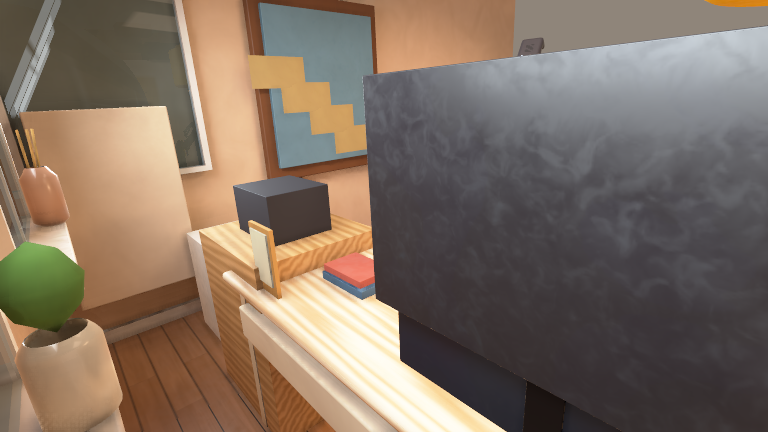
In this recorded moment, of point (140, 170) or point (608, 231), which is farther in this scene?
point (140, 170)

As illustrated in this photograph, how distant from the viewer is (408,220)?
67.2 cm

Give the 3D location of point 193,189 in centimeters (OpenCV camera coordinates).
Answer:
(-132.9, -18.5, 263.5)

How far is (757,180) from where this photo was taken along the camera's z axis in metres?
0.326

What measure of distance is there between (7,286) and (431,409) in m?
0.769

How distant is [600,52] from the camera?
391mm

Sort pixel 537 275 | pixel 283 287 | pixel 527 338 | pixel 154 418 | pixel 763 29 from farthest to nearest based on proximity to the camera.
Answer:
pixel 154 418
pixel 283 287
pixel 527 338
pixel 537 275
pixel 763 29

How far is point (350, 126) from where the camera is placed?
327.5 centimetres

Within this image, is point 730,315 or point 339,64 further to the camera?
point 339,64

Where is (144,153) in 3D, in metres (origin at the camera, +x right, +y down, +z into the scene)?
(-1.398, -0.365, 2.205)

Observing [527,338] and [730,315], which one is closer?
[730,315]

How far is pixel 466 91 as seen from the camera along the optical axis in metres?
0.522

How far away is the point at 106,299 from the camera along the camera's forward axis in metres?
2.218

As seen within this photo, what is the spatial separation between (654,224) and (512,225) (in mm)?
163

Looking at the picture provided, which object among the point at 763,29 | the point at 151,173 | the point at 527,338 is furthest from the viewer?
the point at 151,173

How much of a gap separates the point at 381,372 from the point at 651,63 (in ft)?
2.812

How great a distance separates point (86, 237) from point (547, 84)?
2.495m

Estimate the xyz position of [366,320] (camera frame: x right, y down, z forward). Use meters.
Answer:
(-0.056, 0.332, 1.198)

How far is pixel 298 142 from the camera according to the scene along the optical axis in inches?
117.30

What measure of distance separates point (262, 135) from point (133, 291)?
1346mm

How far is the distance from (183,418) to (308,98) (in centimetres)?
224.4

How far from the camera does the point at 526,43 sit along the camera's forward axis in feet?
5.801

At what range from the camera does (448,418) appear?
819 mm
